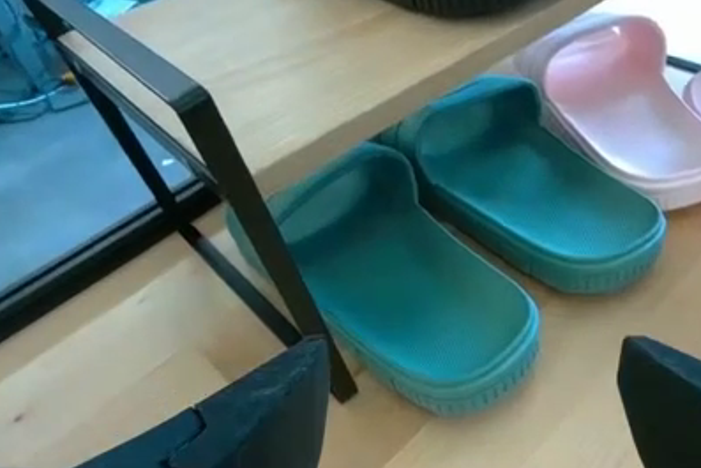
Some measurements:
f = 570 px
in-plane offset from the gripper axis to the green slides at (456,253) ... Right 0.6 inches, down 1.9 inches.
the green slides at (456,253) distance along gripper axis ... 8.2 inches.
